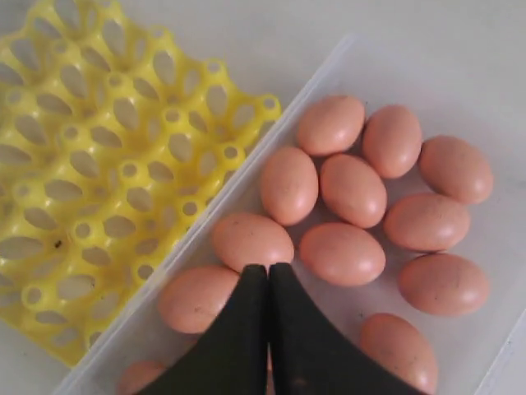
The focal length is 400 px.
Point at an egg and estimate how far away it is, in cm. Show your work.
Pixel: (354, 189)
Edge pixels: (322, 167), (384, 213)
Size in pixels = √((384 − 322)² + (213 − 167)²) = 77 px
True size ≈ 5.4 cm
Depth = focal length × true size / size in pixels = 400 × 5.4 / 77 = 28.1 cm
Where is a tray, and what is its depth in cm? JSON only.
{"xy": [106, 164], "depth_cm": 28.9}
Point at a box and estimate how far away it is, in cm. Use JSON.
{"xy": [502, 239], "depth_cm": 32.3}
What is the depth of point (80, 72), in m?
0.304
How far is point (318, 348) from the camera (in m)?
0.074
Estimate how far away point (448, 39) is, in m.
0.370
